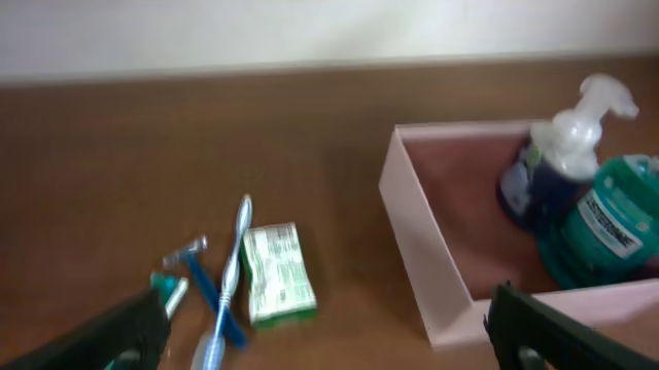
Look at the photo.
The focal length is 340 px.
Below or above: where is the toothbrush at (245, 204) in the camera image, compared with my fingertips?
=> above
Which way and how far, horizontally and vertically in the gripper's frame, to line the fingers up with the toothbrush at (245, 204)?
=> left: 0.095m, down: 0.110m
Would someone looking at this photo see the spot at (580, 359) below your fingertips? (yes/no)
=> yes
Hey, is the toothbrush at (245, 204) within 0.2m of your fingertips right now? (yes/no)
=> no
